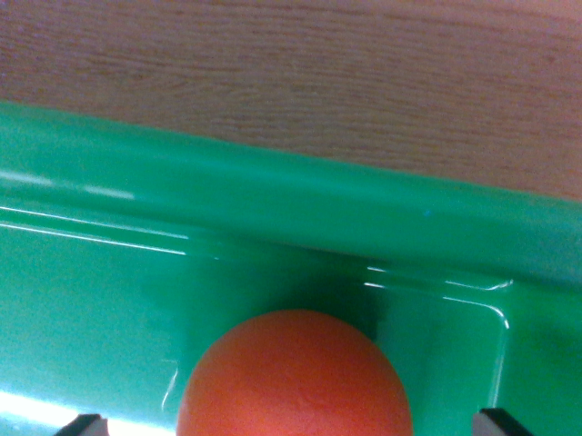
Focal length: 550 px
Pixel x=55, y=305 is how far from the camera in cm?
20.3 cm
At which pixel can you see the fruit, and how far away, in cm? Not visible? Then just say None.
x=293, y=377, 15.0 cm
